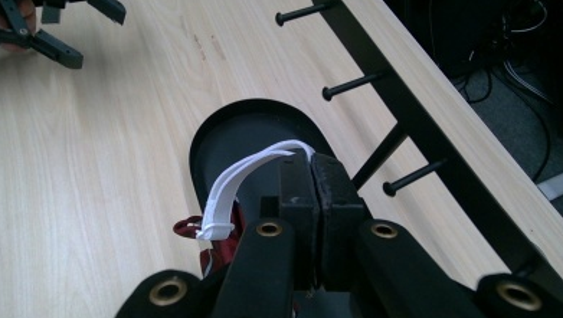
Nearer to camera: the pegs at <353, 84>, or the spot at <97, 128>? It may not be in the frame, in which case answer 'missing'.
the pegs at <353, 84>

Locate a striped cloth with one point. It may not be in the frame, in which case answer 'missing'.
missing

